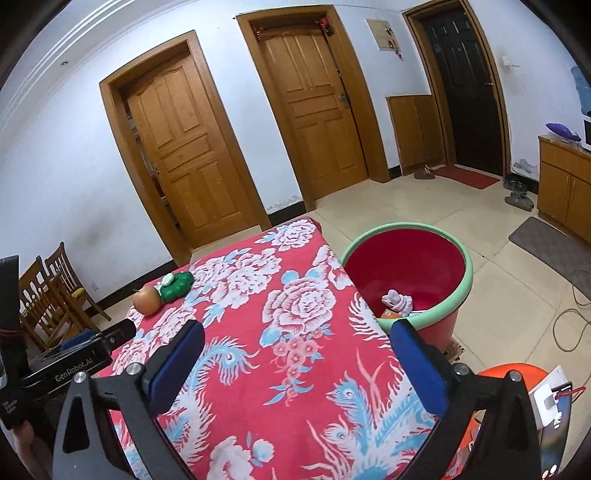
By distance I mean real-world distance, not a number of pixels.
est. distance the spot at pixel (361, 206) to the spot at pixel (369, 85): 1.3 metres.
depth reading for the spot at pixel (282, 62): 1.6 metres.
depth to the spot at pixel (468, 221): 1.2 metres.
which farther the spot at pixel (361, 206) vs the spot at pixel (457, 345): The spot at pixel (361, 206).
